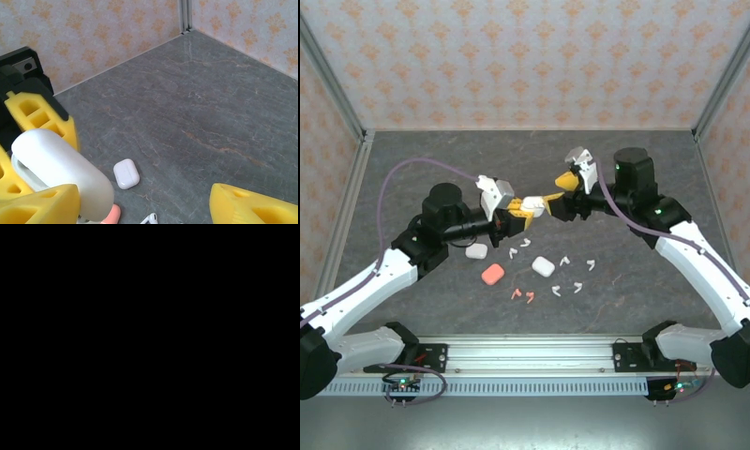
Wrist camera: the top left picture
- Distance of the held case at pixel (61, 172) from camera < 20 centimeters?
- yes
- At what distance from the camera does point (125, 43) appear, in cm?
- Around 78.8 centimeters.
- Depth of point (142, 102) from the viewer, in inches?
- Somewhere near 22.7 inches.
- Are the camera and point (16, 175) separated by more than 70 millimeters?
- yes
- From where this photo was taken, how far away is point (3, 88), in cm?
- Point (3, 88) sits about 13.0 centimeters away.
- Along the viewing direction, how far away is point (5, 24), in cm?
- It's about 57.1 centimeters away.
